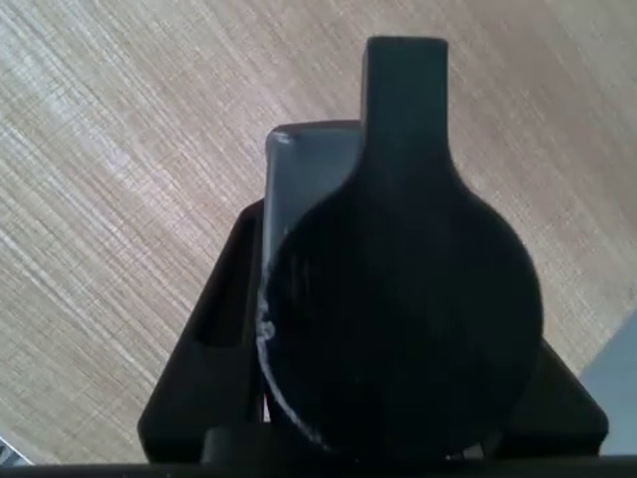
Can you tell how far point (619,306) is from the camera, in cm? The distance from the camera to point (619,306) is 26.9cm.
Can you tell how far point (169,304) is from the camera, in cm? The distance from the camera to point (169,304) is 19.8cm.
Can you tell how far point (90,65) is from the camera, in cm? The distance from the camera to point (90,65) is 18.6cm.
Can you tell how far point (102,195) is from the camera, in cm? The distance from the camera to point (102,195) is 18.9cm.
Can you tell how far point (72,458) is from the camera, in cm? The distance from the camera to point (72,458) is 18.5cm.
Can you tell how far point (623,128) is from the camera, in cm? The distance from the camera to point (623,128) is 26.8cm.
